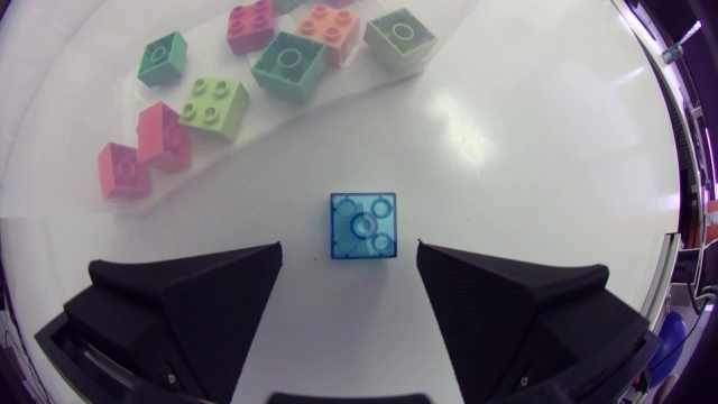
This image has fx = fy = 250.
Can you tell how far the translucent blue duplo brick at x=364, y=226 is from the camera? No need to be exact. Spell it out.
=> Twelve centimetres
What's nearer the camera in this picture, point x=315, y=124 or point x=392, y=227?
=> Point x=392, y=227
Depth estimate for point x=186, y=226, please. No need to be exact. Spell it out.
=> Thirteen centimetres
